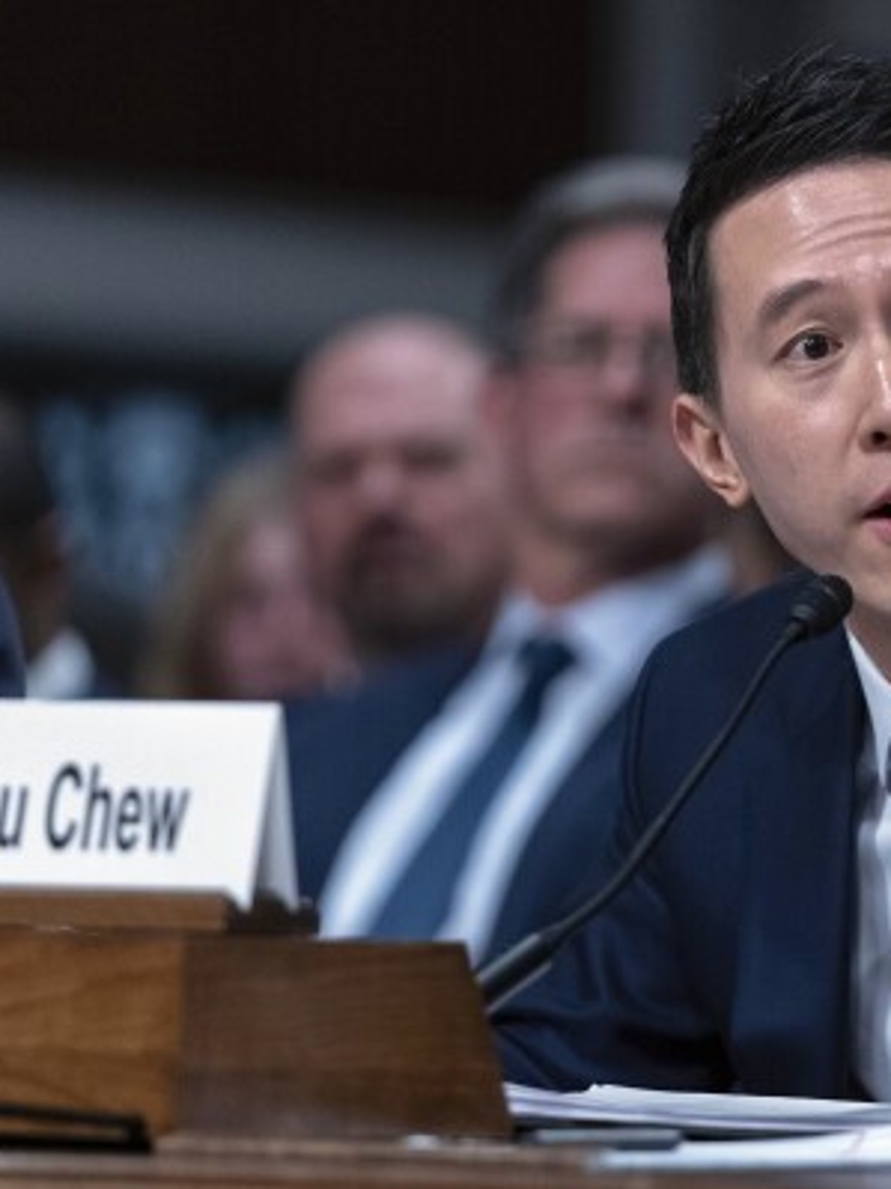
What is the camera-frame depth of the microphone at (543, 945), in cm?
415.2
